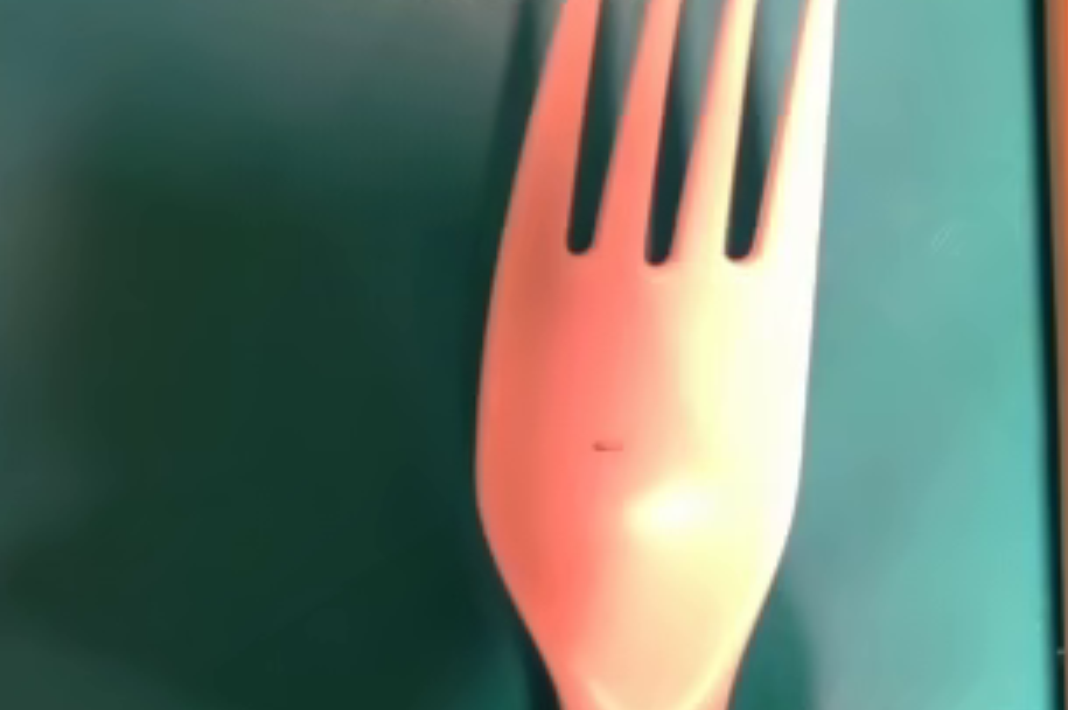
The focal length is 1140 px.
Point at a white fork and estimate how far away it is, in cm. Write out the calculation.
Position in the image: (646, 355)
Endpoints: (478, 461), (796, 487)
Apparent size = √((796 - 478)² + (487 - 461)²) = 319 px
True size ≈ 2.4 cm
Depth = focal length · true size / apparent size = 1140 · 2.4 / 319 = 8.6 cm
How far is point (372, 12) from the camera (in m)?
0.080
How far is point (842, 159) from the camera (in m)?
0.090
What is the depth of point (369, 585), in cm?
8.9
